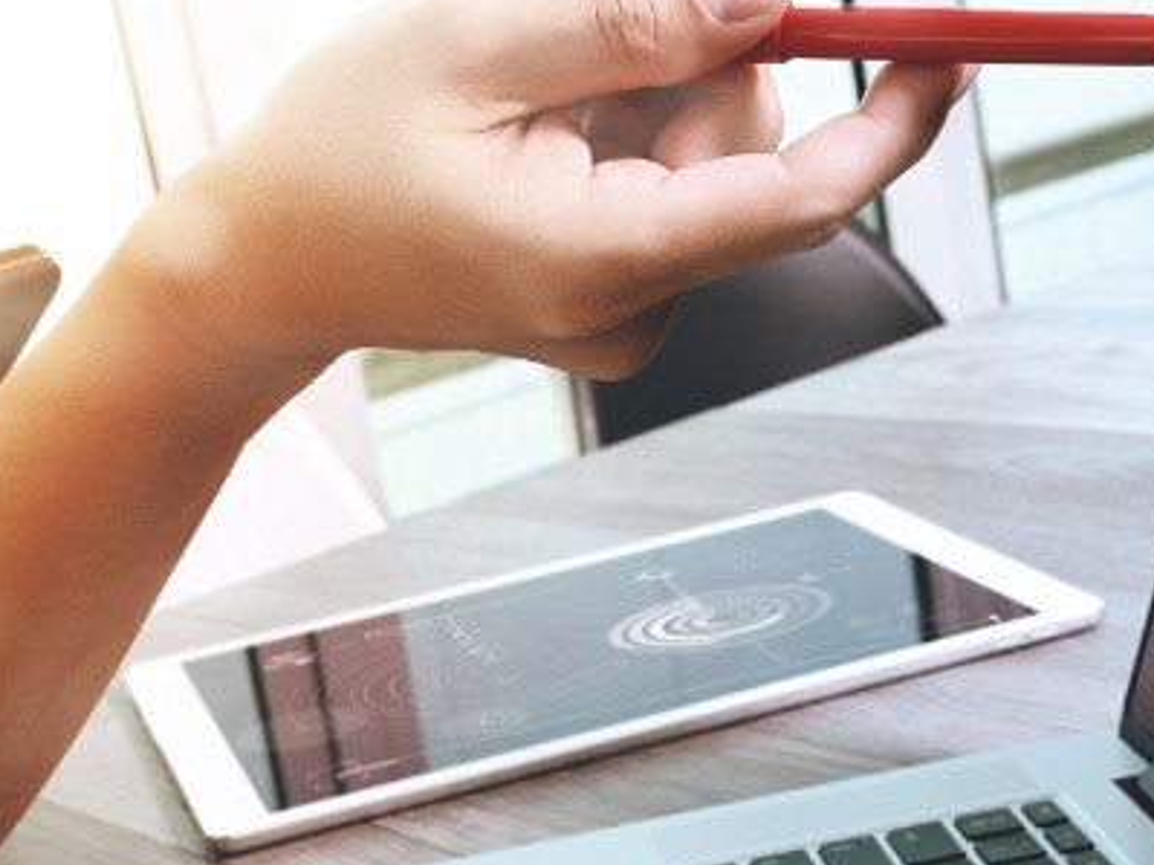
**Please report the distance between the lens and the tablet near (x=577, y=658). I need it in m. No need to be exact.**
approximately 0.63 meters

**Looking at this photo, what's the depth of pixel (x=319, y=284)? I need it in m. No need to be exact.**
approximately 0.47 meters

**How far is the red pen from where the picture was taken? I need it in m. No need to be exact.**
approximately 0.47 meters

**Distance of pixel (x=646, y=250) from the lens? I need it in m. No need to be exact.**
approximately 0.46 meters

